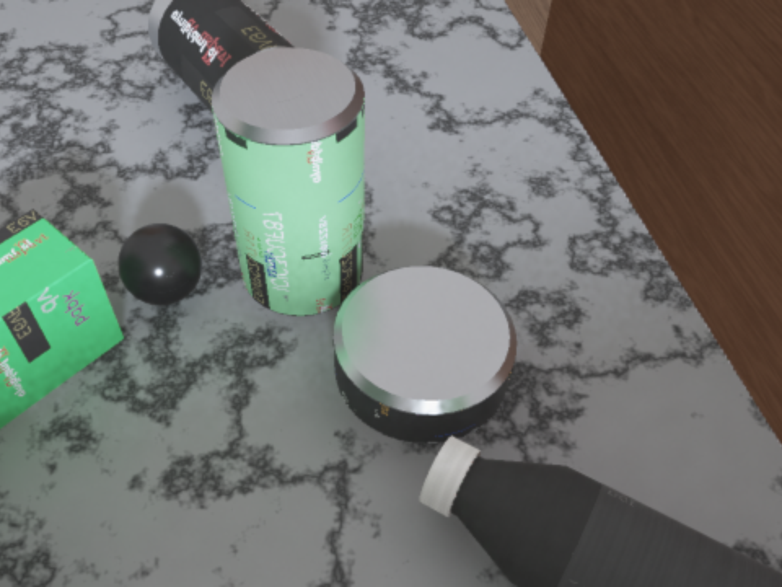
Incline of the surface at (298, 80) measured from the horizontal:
0°
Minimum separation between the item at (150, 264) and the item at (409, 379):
8cm
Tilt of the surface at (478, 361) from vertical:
90°
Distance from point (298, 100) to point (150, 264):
12cm
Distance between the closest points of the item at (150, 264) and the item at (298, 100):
2cm
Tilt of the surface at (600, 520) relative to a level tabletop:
1°
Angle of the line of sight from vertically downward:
39°
